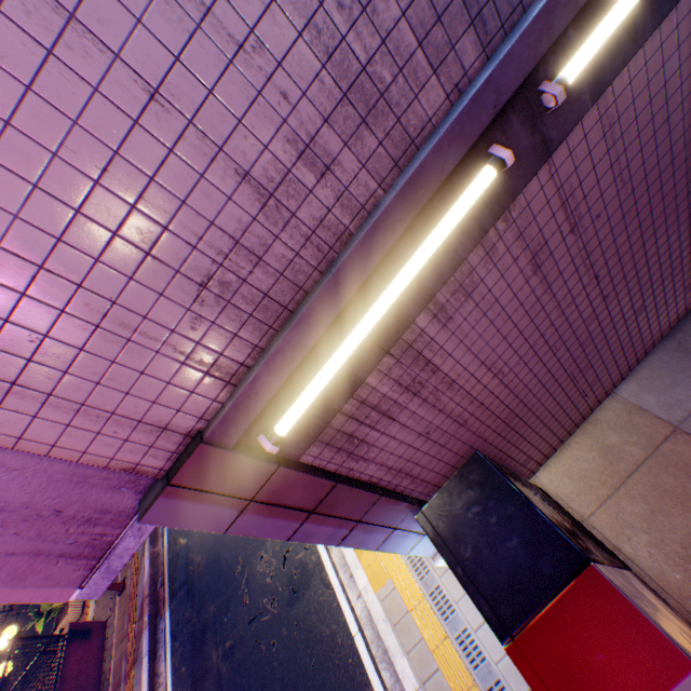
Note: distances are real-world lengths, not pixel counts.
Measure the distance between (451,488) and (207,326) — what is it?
8.76 feet

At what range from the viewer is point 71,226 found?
138cm

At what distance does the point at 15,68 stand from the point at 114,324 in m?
0.94

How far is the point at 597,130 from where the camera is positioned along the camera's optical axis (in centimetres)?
233

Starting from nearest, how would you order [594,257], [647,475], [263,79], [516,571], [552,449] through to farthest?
[263,79] < [516,571] < [594,257] < [647,475] < [552,449]

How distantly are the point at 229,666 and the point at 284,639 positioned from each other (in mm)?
1663

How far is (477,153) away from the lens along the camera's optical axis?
2.00 metres

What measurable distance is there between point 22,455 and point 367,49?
8.39 feet

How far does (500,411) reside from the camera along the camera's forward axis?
3.53 m

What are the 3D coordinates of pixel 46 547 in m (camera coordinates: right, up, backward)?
(-1.78, -1.20, -2.05)

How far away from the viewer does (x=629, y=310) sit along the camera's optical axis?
12.2 ft

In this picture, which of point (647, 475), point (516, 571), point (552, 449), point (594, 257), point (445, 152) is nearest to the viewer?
point (445, 152)

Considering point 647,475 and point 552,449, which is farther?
point 552,449

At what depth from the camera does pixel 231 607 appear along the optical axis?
24.8 ft

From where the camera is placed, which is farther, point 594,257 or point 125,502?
point 594,257

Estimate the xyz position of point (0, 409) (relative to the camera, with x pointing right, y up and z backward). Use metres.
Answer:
(-1.57, -0.29, -1.57)

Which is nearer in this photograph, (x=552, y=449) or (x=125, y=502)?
(x=125, y=502)

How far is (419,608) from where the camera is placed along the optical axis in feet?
16.0

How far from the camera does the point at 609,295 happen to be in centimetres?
338

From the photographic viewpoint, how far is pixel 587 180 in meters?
2.51

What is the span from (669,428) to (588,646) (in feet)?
9.73

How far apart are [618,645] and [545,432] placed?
7.73ft

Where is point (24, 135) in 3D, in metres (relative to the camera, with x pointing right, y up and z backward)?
(-1.12, 0.73, -1.21)
